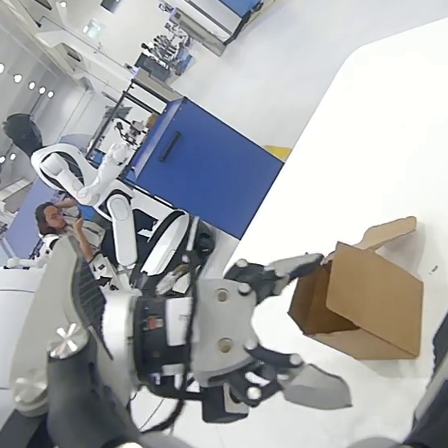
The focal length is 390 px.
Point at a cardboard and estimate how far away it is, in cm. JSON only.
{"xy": [360, 303], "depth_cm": 35.4}
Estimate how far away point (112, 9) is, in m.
5.707
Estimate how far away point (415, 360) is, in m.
0.370
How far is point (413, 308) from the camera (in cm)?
38.4
